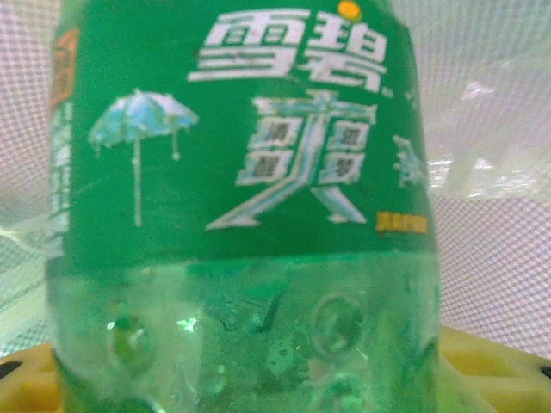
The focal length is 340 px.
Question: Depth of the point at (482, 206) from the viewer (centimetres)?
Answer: 16.8 centimetres.

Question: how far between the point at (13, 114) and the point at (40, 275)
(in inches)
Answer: 5.5 inches.

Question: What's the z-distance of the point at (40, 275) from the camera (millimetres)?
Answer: 154 millimetres.

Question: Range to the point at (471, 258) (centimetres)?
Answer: 18.1 centimetres.

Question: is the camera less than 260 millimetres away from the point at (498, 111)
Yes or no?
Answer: Yes.

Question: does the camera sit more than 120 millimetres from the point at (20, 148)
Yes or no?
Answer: Yes.

